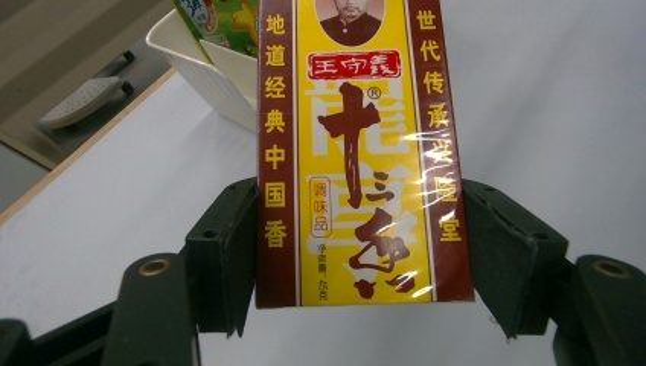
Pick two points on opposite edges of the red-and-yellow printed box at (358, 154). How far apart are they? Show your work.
Actual size ≈ 5.1 cm
Edge pixels: (259, 154), (456, 154)
Apparent size = 456 - 259 = 197 px
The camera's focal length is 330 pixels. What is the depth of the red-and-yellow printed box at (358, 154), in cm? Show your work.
Distance = focal length × actual size / apparent size = 330 × 5.1 / 197 = 8.5 cm
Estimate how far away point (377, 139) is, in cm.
8.6
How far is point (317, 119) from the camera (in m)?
0.087
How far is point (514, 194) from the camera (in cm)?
20.2
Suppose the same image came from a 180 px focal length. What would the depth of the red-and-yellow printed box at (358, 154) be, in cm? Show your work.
Distance = focal length × actual size / apparent size = 180 × 5.1 / 197 = 4.7 cm
